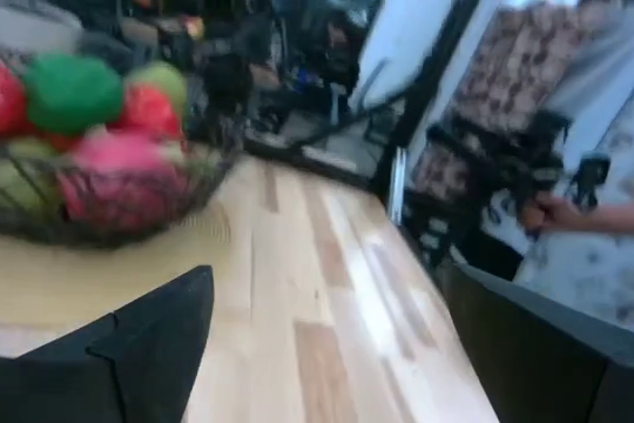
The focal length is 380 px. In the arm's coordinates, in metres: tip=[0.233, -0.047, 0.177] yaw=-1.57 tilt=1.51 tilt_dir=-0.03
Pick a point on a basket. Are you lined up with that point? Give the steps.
Basket: at (69, 176)
Going straight down, the gripper lands: below the picture
Gap right in the picture ≈ -0.159 m
Gap up in the picture ≈ 0.182 m
Picture right, in the arm's axes = (cos(yaw), sin(yaw)) = (cos(-1.57), sin(-1.57)) = (0.001, -1.000)
Picture up, in the arm's axes = (-sin(yaw), cos(yaw)) = (1.000, 0.001)
Move = gap right × picture right + gap up × picture up = -0.159 × (0.001, -1.000) + 0.182 × (1.000, 0.001) = (0.182, 0.159) m
Target = tip + move = (0.233, -0.047) + (0.182, 0.159) = (0.415, 0.112) m
Distance to move = √(0.182² + 0.159²) = 0.242 m
Lined up (within 0.02 m)? 0.242 ≥ 0.02, so no
